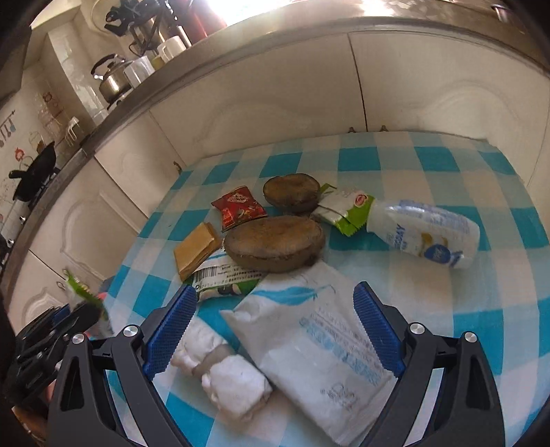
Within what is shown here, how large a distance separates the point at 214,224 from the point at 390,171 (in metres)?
0.212

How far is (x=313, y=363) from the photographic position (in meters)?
0.105

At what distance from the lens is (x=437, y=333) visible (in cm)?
9.6

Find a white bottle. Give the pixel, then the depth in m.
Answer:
(424, 234), 0.123 m

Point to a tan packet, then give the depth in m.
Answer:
(196,250), 0.201 m

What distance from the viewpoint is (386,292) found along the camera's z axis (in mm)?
131

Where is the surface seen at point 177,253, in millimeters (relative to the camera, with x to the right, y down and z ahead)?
(-107, 33, 215)

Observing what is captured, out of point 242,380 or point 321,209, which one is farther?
point 321,209

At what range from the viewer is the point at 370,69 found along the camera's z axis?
0.711 feet

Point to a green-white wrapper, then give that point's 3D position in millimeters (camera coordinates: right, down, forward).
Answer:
[344,210], at (58, -11, 171)

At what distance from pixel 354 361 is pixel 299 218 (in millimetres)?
117

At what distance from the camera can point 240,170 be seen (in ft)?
1.023

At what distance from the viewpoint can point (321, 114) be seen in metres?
0.300

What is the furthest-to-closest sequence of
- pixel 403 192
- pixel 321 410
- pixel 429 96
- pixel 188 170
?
pixel 188 170 → pixel 429 96 → pixel 403 192 → pixel 321 410

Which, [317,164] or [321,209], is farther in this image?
[317,164]

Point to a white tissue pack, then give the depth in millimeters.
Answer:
(309, 338), 117 millimeters

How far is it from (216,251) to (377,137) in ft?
0.827

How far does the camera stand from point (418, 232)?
126mm

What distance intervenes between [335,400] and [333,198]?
0.159 meters

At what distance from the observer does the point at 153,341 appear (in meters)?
0.062

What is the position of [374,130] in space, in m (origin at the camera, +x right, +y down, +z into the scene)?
(0.157, -0.148, 0.290)

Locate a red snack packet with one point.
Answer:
(239, 206)

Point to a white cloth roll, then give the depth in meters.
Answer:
(223,369), 0.103 meters
